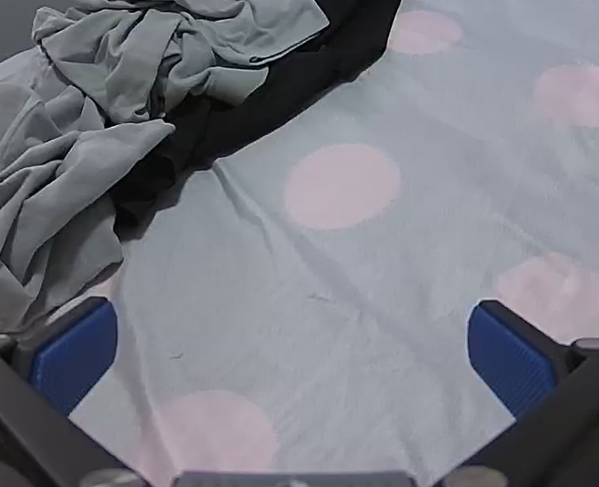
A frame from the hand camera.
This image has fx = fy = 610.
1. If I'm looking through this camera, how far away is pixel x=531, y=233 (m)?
around 0.297 m
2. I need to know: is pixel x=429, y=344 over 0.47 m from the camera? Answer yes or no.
no
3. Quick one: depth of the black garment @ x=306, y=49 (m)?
around 0.449 m
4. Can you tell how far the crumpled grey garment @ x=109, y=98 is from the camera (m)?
around 0.403 m
